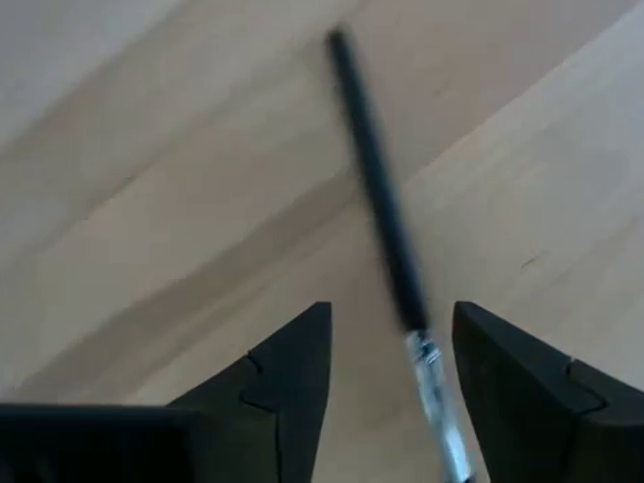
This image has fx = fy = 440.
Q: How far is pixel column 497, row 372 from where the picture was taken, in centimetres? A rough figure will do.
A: 8 centimetres
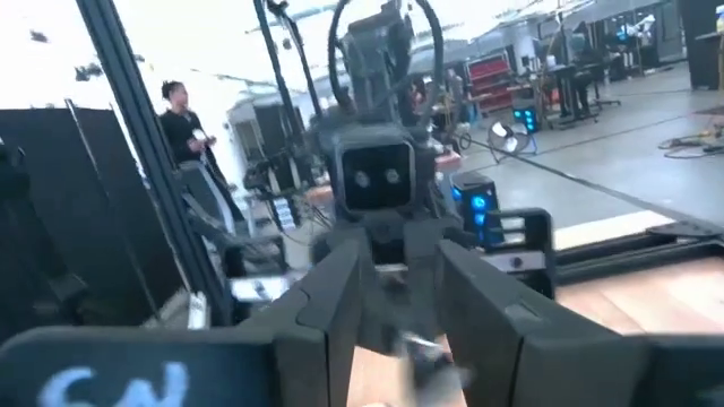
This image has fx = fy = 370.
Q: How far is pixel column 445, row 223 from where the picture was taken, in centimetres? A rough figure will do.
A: 22 centimetres
